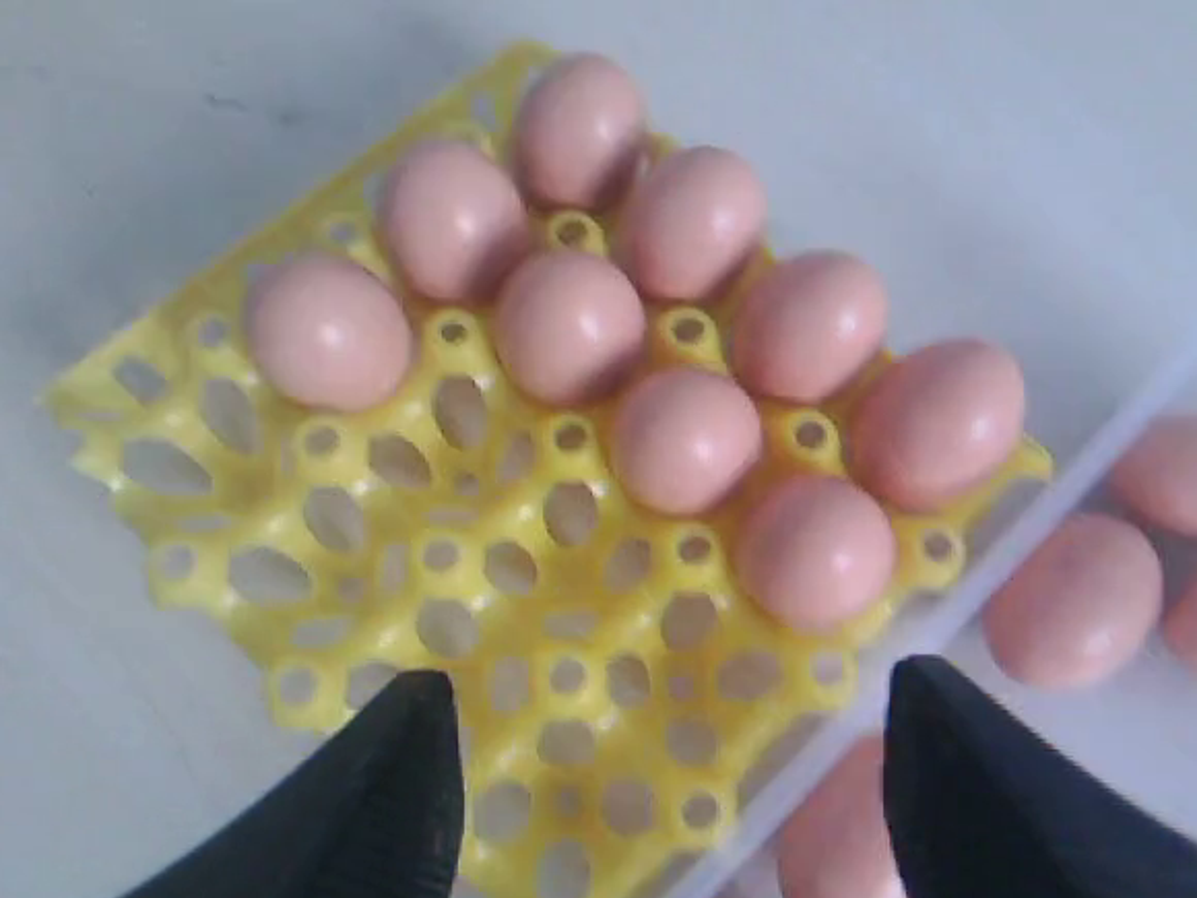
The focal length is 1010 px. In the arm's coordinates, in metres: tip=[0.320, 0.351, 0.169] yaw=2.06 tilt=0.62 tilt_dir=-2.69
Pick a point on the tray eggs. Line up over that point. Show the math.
Tray eggs: at (682, 438)
Spot straight below the gripper: (631, 735)
Error right in the picture ≈ 0.011 m
Error up in the picture ≈ 0.074 m
Picture right, in the arm's axes = (cos(yaw), sin(yaw)) = (cos(2.06), sin(2.06)) = (-0.470, 0.883)
Picture up, in the arm's axes = (-sin(yaw), cos(yaw)) = (-0.883, -0.470)
Move = error right · picture right + error up · picture up = 0.011 · (-0.470, 0.883) + 0.074 · (-0.883, -0.470) = (-0.071, -0.025) m
New position = tip + move = (0.320, 0.351) + (-0.071, -0.025) = (0.249, 0.326) m
Distance to move = √((-0.071)² + (-0.025)²) = 0.075 m
Lined up already (within 0.02 m)? 0.075 ≥ 0.02, so no
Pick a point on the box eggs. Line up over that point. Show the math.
Box eggs: at (1074, 599)
Spot straight below the gripper: (631, 735)
Error right in the picture ≈ 0.120 m
Error up in the picture ≈ 0.037 m
Picture right, in the arm's axes = (cos(yaw), sin(yaw)) = (cos(2.06), sin(2.06)) = (-0.470, 0.883)
Picture up, in the arm's axes = (-sin(yaw), cos(yaw)) = (-0.883, -0.470)
Move = error right · picture right + error up · picture up = 0.120 · (-0.470, 0.883) + 0.037 · (-0.883, -0.470) = (-0.089, 0.089) m
New position = tip + move = (0.320, 0.351) + (-0.089, 0.089) = (0.231, 0.440) m
Distance to move = √((-0.089)² + 0.089²) = 0.126 m
Lined up already (within 0.02 m)? 0.126 ≥ 0.02, so no
